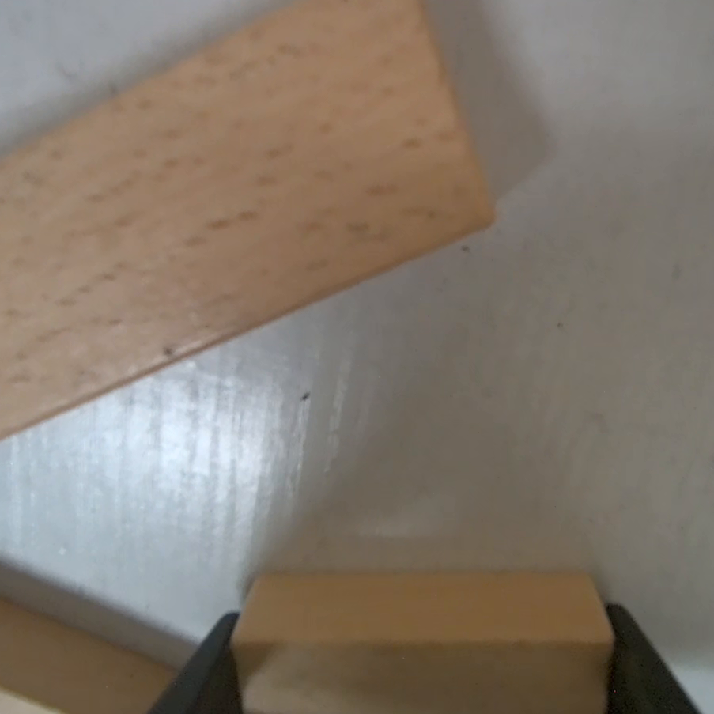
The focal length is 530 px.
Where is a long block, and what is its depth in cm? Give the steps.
Location: (406, 678)
Edges: (240, 676), (606, 676)
Size in the image = 606 − 240 = 366 px
Physical size ≈ 5.9 cm
Distance from the camera = focal length × physical size / size in the image = 530 × 5.9 / 366 = 8.5 cm
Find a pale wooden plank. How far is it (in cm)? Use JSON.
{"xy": [269, 173], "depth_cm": 6.6}
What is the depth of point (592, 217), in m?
0.080
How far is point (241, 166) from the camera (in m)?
0.065
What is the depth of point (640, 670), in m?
0.080
